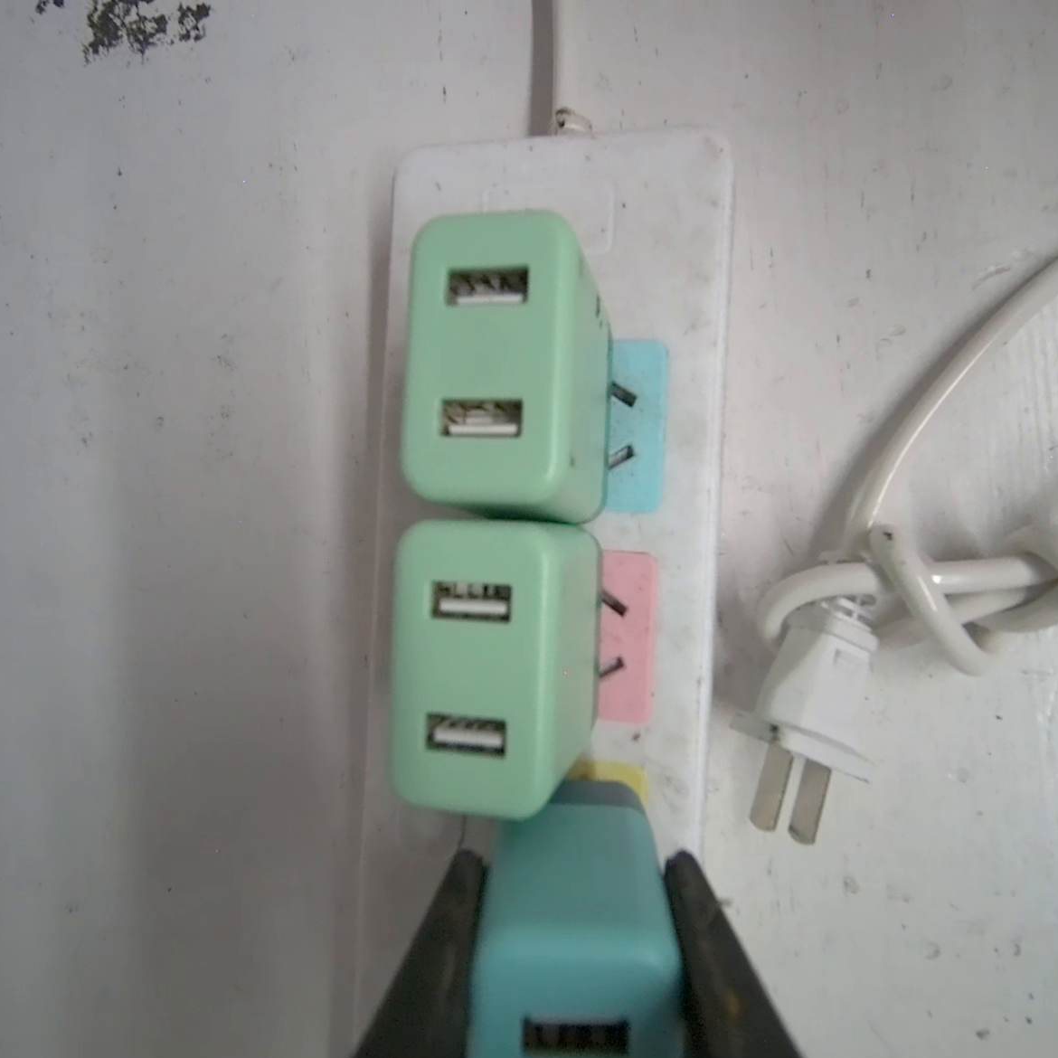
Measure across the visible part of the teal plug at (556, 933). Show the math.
Real span: about 2.3 cm
Opposite edges: (477, 933), (675, 933)
Apparent span = 675 - 477 = 198 px
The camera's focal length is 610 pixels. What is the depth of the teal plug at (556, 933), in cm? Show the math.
Distance from the camera = focal length * real span / apparent span = 610 * 2.3 / 198 = 7.1 cm
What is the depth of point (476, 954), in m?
0.072
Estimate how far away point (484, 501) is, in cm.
8.8
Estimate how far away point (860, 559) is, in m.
0.129
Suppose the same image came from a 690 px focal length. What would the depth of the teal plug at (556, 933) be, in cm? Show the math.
Distance from the camera = focal length * real span / apparent span = 690 * 2.3 / 198 = 8.0 cm
